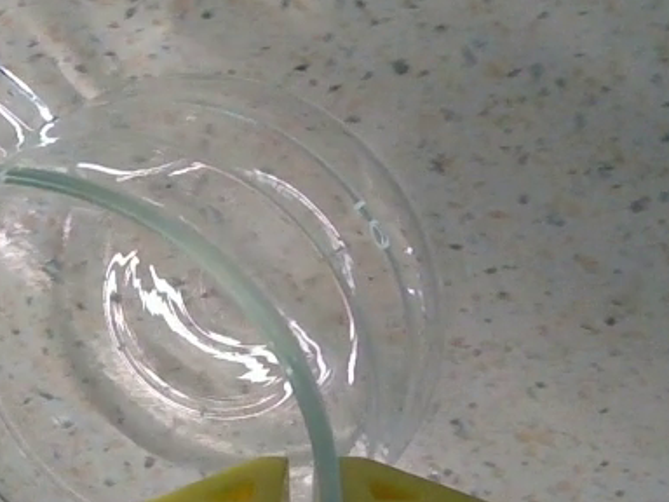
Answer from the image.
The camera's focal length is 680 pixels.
estimated 3D distance, point (406, 227) to point (260, 471): 9.1 centimetres.
nearest pick (point (415, 481), point (581, 142)): Point (415, 481).
camera depth of point (406, 227): 16.4 centimetres.
